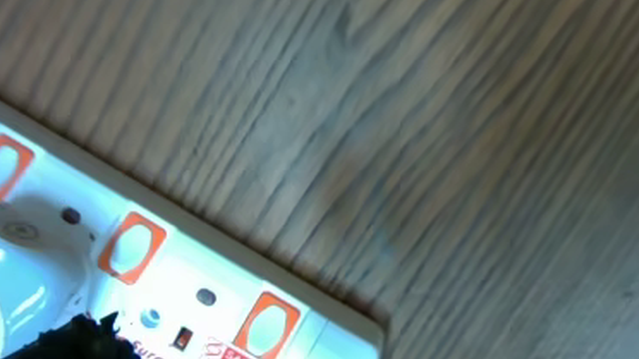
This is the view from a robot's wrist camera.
Taking 400 millimetres as the threshold, is the spot at pixel (414, 148) beyond it from the camera?
Nope.
Along the viewing direction, how far away is the spot at pixel (432, 181)? Use millimetres. A rough figure will do. Say it as you would aloud.
Two hundred two millimetres.
Could you estimate how far the spot at pixel (4, 184) is from the camera? Use millimetres. A rough figure will do. Say it as you would aloud.
Two hundred eight millimetres.
Does the spot at pixel (299, 33) lie beyond 400 millimetres of the camera?
Nope.
what depth is the spot at pixel (536, 291) at
Use millimetres. A rough figure will do. Say it as you would aloud.
Two hundred millimetres.
